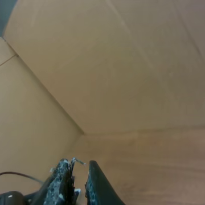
Depth order question: does the spot at pixel (x=102, y=95) come after the cardboard wall at (x=141, y=67) going away from the camera? (Y/N)
Y

Give the depth of the spot at pixel (x=92, y=83) relative to the camera.
81.3 cm from the camera.

What is the distance between the spot at pixel (x=105, y=120) and the cardboard wall at (x=141, y=67), measured point to point?
Somewhere around 40.6 cm.

Say the depth of the spot at pixel (x=81, y=20).
About 62.2 cm from the camera.

